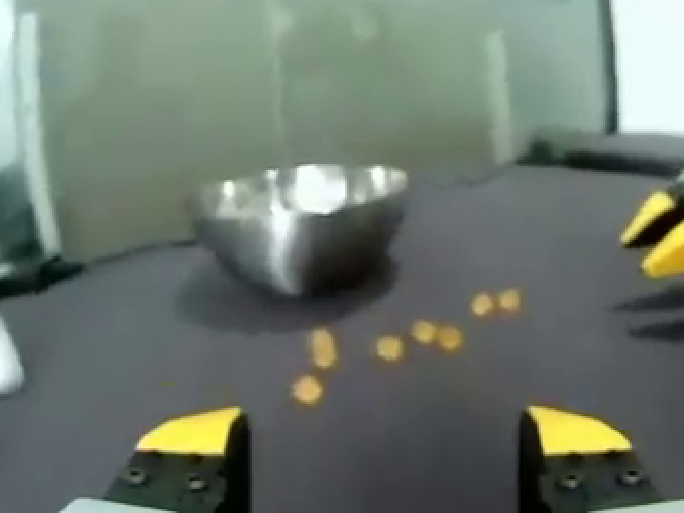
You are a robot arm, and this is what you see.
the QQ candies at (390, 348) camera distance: 11 in
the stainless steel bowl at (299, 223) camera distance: 11 in
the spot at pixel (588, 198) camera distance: 22 in
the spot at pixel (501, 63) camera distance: 36 in
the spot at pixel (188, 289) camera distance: 16 in
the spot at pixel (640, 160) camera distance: 30 in
